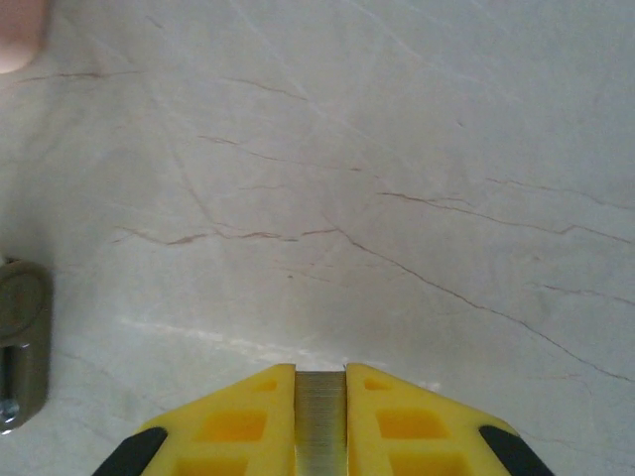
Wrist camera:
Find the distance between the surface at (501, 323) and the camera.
10.9 centimeters.
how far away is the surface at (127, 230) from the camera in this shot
12.0 centimeters.
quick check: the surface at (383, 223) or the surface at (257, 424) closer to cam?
The surface at (257, 424).
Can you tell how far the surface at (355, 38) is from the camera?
10.0 centimeters.
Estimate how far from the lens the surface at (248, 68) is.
10.5 centimeters.
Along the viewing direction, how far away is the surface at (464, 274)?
10.7 centimeters.
